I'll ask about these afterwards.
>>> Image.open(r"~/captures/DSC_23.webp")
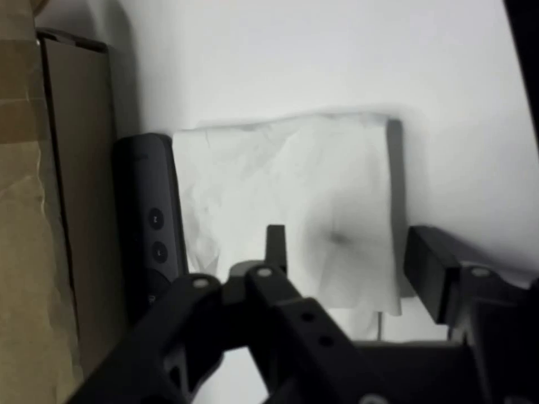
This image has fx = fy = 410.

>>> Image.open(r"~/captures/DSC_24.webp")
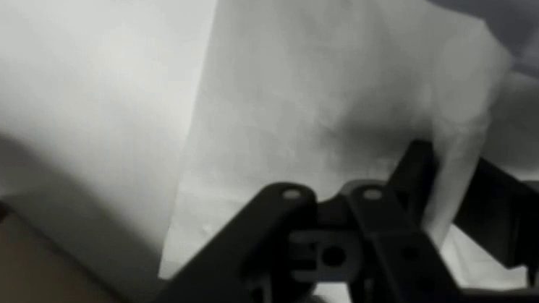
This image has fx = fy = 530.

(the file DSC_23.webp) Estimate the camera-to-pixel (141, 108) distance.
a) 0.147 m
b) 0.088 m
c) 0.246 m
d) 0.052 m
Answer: c)
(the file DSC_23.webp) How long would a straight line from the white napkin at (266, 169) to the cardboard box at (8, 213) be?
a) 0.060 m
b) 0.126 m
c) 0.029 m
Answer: b)
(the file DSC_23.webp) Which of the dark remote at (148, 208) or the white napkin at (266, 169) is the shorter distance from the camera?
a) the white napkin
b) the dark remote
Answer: a)
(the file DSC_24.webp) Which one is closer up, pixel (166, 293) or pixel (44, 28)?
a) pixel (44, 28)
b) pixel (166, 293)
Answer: b)
